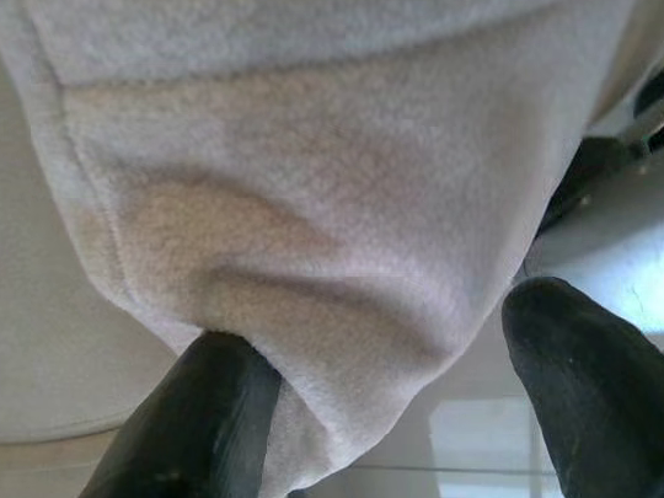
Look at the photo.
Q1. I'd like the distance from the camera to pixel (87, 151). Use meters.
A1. 0.071 m.

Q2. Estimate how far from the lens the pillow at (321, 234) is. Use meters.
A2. 0.072 m.

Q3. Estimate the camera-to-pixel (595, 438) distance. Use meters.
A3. 0.069 m.

